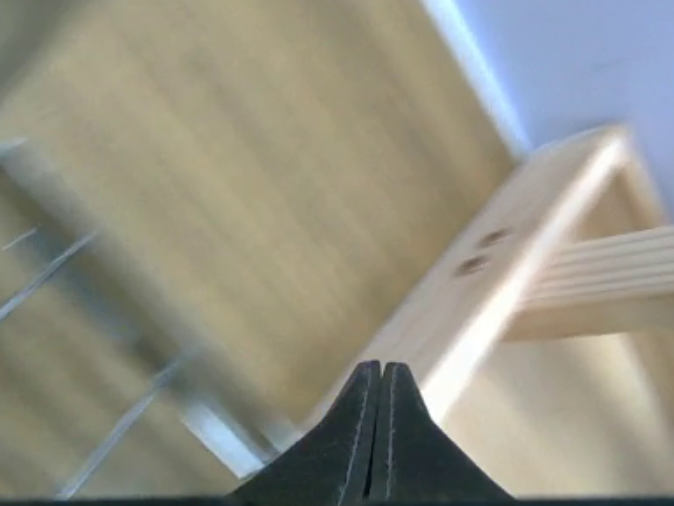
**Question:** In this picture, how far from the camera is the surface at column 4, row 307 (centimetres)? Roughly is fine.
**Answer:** 20

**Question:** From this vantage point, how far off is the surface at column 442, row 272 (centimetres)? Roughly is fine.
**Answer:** 30

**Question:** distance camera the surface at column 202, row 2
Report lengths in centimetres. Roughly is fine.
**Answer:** 26

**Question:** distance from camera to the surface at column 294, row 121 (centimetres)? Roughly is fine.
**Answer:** 28

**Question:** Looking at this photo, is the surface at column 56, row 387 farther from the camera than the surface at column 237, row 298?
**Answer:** No

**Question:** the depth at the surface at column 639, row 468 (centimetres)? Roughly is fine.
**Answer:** 39

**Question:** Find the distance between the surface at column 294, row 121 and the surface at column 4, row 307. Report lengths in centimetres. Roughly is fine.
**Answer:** 13

